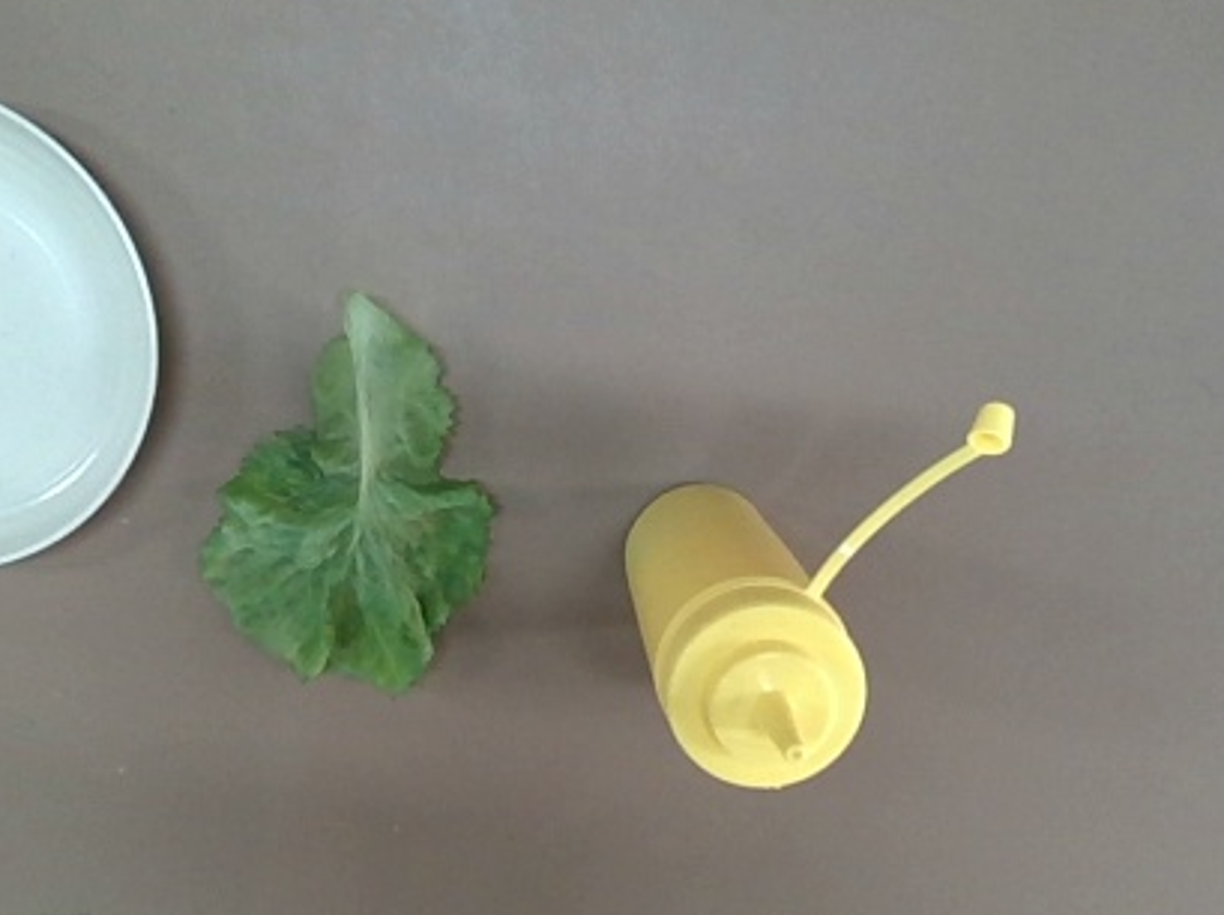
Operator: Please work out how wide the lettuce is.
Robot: 11.3 cm
